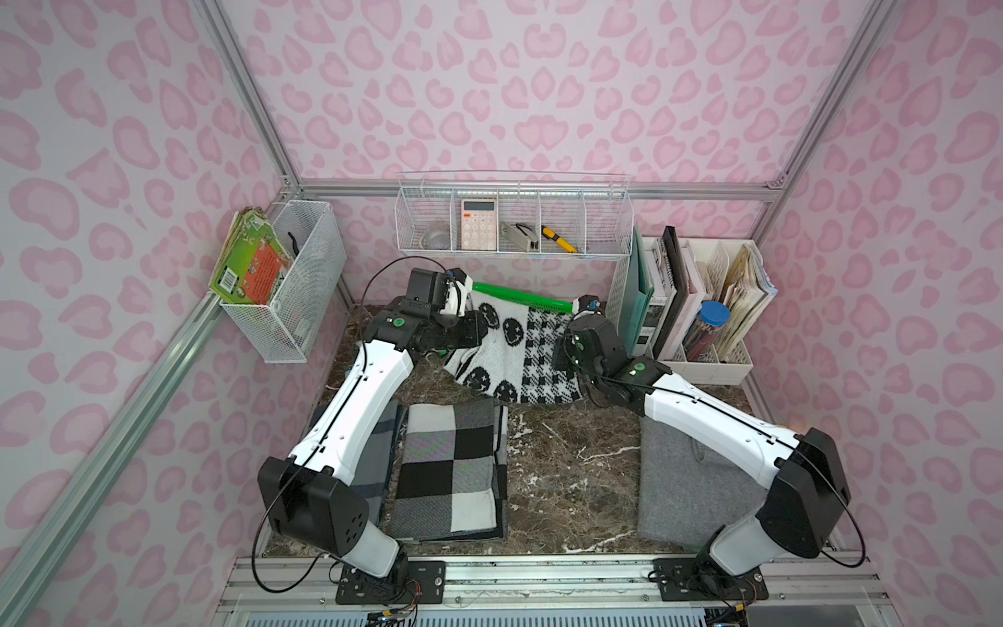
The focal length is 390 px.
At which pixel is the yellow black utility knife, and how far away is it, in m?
(564, 244), 0.995 m
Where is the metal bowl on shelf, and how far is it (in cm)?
(434, 240), 96.3 cm
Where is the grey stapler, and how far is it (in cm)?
(528, 241), 90.9 cm
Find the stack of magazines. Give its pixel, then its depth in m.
(748, 288), 0.888 m
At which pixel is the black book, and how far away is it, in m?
(670, 239), 0.935 m
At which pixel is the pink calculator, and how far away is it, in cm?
(479, 215), 96.4 cm
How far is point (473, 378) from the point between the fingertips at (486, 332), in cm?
9.6
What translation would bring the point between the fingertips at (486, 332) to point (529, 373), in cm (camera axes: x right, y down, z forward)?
9.0, 8.8, 4.7
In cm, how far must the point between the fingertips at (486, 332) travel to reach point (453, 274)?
14.4
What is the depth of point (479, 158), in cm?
93.4
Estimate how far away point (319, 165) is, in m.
0.938
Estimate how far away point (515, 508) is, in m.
0.839
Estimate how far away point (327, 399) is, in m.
1.021
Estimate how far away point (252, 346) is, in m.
0.781
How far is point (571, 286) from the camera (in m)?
1.227
